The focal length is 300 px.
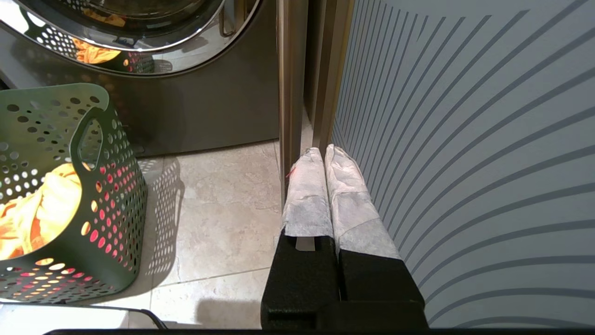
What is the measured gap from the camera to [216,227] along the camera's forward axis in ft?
2.541

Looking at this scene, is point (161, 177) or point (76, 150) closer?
point (76, 150)

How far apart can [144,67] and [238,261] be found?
19.34 inches

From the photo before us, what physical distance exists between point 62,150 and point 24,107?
131 millimetres

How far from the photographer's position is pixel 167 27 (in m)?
0.623

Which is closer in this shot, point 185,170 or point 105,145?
point 105,145

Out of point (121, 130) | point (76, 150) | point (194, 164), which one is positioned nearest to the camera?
point (76, 150)

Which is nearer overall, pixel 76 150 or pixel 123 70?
pixel 76 150

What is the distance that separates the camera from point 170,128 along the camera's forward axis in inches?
31.89

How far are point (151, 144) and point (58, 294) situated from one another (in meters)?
0.418

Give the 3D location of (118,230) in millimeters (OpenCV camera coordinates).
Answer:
(-363, 129, 600)

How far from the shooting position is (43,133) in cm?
68.6

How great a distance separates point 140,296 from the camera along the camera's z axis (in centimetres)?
66.4

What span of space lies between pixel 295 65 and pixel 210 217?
0.620 metres

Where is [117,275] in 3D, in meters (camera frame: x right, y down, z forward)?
(-0.370, 0.221, 0.605)

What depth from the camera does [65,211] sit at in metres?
0.605

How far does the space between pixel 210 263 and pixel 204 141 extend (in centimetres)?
34.8

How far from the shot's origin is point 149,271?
0.699 meters

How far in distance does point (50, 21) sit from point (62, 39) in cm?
3.7

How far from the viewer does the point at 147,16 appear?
60.9cm

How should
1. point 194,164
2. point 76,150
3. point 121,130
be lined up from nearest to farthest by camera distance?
1. point 76,150
2. point 121,130
3. point 194,164

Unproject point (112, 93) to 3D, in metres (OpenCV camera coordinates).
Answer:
(-0.437, -0.172, 0.697)

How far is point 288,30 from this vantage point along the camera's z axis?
236 millimetres
